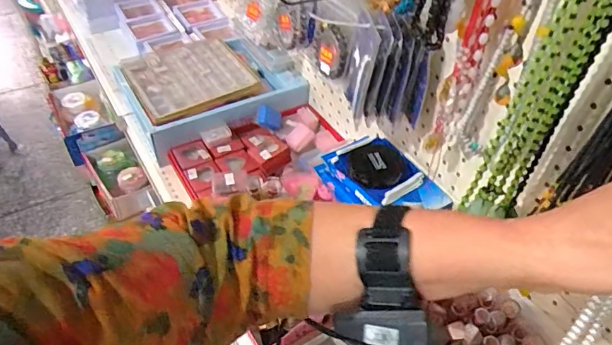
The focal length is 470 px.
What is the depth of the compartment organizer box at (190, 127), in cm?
84.5
